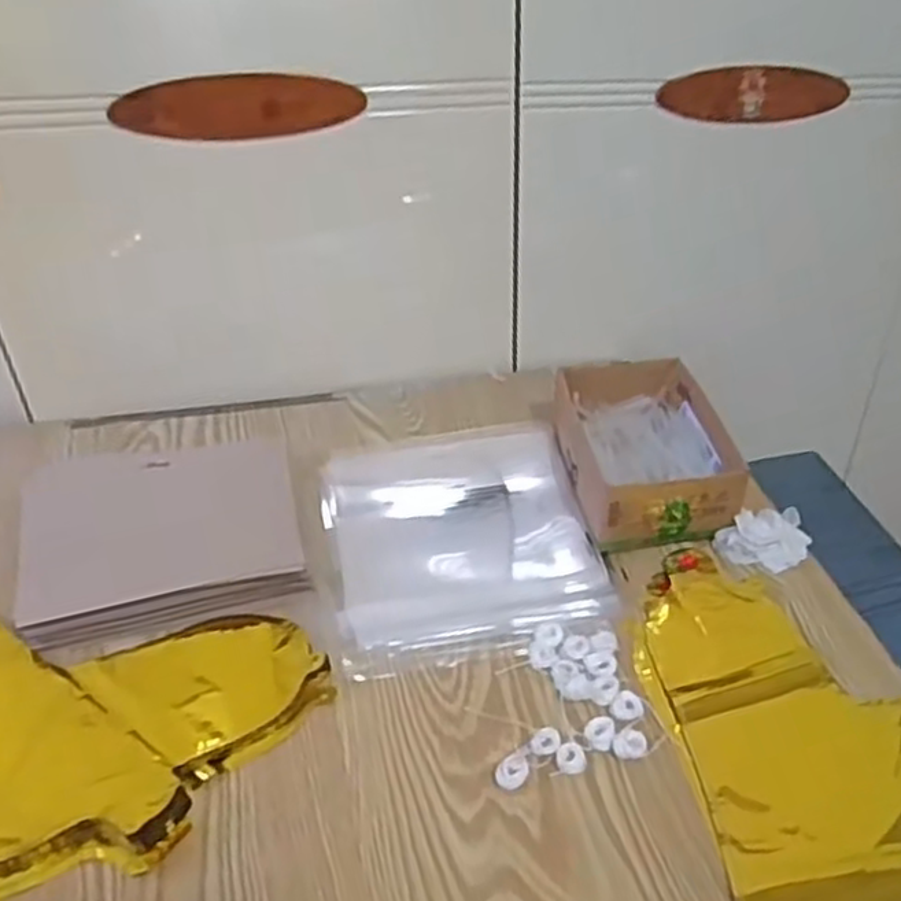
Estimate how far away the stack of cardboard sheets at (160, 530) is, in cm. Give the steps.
Opposite edges: (17, 563), (298, 511)
Actual size ≈ 22.3 cm
Apparent size = √((298 − 17)² + (563 − 511)²) = 286 px
Focal length ≈ 910 px
Distance = focal length × actual size / apparent size = 910 × 22.3 / 286 = 71.0 cm
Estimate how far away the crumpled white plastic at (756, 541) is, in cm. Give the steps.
Opposite edges: (712, 542), (811, 542)
Actual size ≈ 8.1 cm
Apparent size = 811 − 712 = 99 px
Distance = focal length × actual size / apparent size = 910 × 8.1 / 99 = 74.5 cm
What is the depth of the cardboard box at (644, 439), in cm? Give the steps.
Opposite edges: (561, 452), (741, 453)
Actual size ≈ 15.8 cm
Apparent size = √((741 − 561)² + (453 − 452)²) = 180 px
Distance = focal length × actual size / apparent size = 910 × 15.8 / 180 = 79.9 cm
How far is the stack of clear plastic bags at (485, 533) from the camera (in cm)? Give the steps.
Opposite edges: (337, 620), (608, 568)
Actual size ≈ 23.5 cm
Apparent size = √((608 − 337)² + (620 − 568)²) = 276 px
Distance = focal length × actual size / apparent size = 910 × 23.5 / 276 = 77.5 cm
